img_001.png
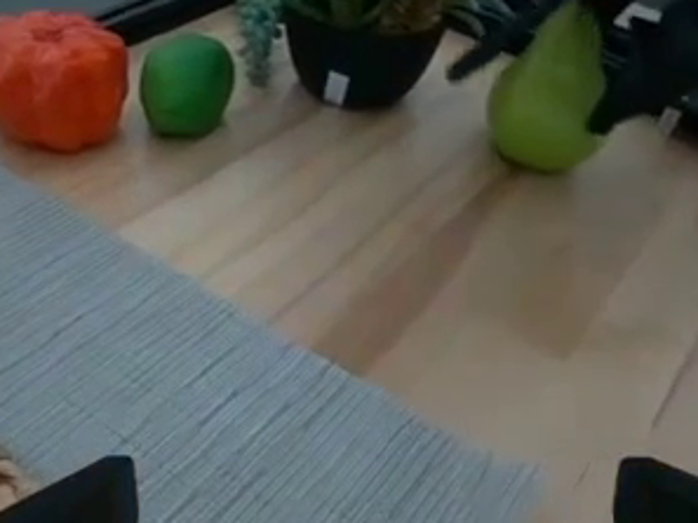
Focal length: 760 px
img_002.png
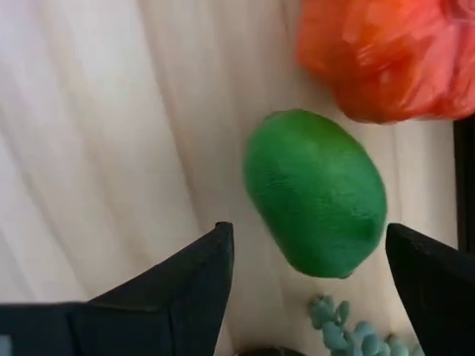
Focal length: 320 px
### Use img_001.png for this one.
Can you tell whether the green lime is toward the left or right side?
left

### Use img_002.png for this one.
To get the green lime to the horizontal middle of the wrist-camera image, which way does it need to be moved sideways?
left

